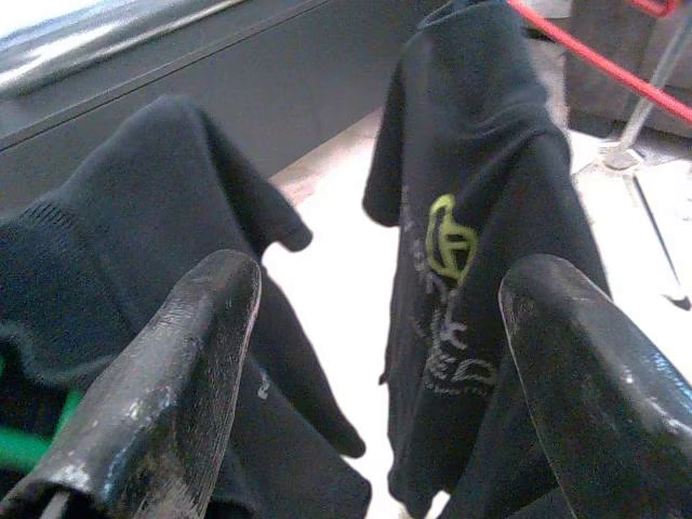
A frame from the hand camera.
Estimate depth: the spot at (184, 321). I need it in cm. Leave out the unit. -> 6.8
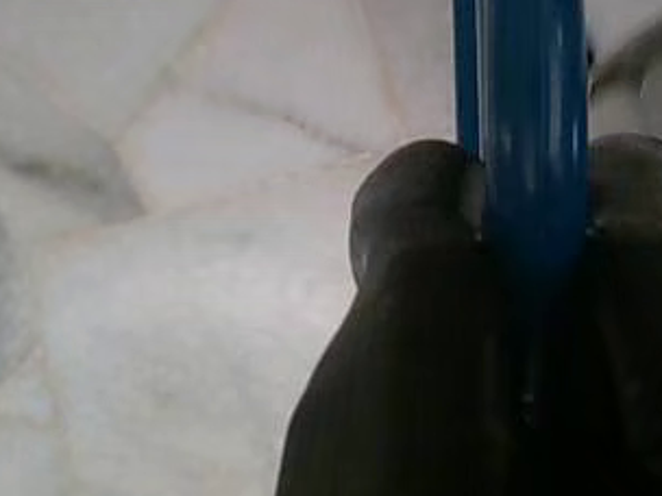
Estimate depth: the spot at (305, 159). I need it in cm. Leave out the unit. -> 61.4
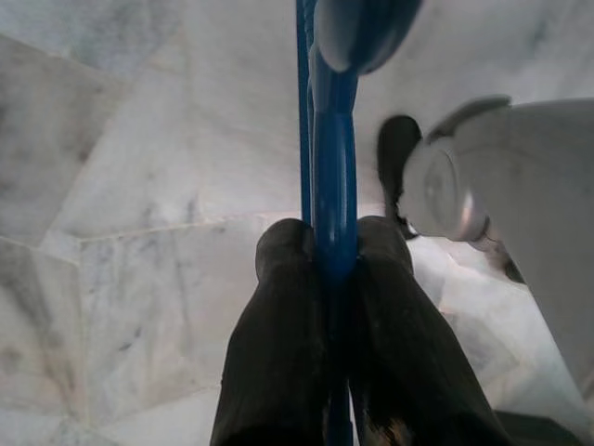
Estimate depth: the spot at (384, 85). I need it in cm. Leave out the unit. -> 56.9
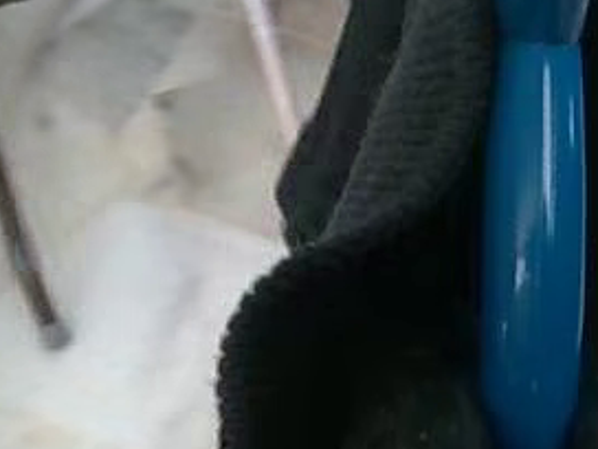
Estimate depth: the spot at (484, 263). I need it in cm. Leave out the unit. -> 7.3
